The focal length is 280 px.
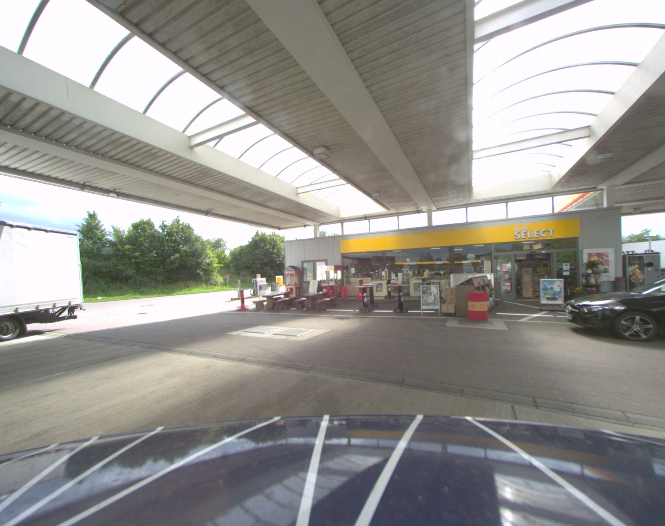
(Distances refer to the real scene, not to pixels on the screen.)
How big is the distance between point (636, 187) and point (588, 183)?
237cm

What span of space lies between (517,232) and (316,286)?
1098 cm

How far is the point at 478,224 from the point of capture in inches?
556

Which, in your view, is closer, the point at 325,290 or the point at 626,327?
the point at 626,327

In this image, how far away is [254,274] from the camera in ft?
136

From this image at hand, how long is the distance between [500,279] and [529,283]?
2.15m

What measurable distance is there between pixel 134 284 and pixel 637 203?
38237 millimetres

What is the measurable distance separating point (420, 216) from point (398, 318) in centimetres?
742

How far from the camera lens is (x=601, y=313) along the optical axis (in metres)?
6.36

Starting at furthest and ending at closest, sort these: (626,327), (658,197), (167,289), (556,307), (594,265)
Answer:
1. (167,289)
2. (658,197)
3. (594,265)
4. (556,307)
5. (626,327)

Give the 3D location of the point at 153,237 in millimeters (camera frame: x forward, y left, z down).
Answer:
(29854, 19558, -2692)

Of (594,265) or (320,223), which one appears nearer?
(594,265)

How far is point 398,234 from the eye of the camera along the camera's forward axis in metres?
15.9

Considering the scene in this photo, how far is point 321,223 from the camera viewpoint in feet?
59.4

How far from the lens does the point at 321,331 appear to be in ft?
27.8

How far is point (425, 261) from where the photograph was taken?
83.3 feet

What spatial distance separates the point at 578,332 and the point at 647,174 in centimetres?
767

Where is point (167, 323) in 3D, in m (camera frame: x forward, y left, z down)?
(11.77, 7.23, 2.62)

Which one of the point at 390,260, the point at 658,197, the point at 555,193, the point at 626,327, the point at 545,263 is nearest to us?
the point at 626,327

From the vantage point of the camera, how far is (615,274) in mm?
11741

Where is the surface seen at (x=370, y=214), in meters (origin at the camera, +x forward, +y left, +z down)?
(16.01, -2.16, -2.76)

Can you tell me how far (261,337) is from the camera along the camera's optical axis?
777cm

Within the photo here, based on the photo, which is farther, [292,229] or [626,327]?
[292,229]
